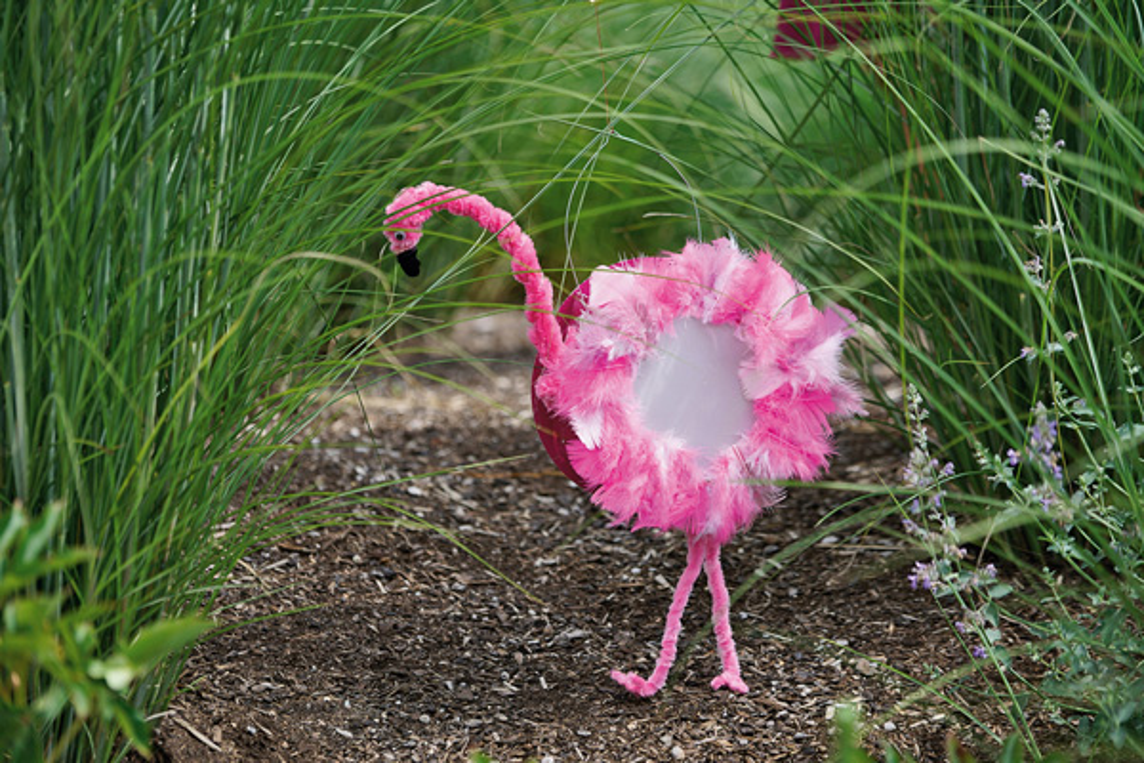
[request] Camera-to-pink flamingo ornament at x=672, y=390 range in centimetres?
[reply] 145 cm
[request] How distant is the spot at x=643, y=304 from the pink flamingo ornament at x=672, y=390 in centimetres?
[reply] 7 cm
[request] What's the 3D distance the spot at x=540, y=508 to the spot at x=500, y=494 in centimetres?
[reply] 6 cm
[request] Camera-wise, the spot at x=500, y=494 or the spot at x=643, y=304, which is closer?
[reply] the spot at x=643, y=304
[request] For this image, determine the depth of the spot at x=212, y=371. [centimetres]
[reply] 126 cm
